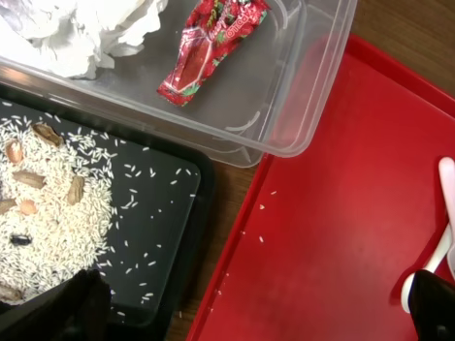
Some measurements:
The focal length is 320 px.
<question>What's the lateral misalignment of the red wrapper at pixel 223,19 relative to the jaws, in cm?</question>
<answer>3.4cm left, more or less.</answer>
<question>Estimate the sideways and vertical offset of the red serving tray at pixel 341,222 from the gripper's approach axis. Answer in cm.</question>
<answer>Move the gripper 9.1cm right and 12.7cm down.</answer>
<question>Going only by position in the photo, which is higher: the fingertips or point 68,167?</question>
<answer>Point 68,167 is higher in the photo.</answer>
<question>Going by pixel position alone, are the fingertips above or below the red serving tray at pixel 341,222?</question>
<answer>The fingertips appear below the red serving tray at pixel 341,222 in the camera image.</answer>
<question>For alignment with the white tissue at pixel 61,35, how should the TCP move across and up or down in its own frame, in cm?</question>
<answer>Move the gripper 16.0cm left and 6.3cm up.</answer>
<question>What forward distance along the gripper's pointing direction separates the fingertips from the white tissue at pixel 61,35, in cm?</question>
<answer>About 20.4cm.</answer>
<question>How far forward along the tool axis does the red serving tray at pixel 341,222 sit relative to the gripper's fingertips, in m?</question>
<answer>0.219m in the pointing direction.</answer>
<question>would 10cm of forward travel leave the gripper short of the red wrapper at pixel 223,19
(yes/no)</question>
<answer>yes</answer>
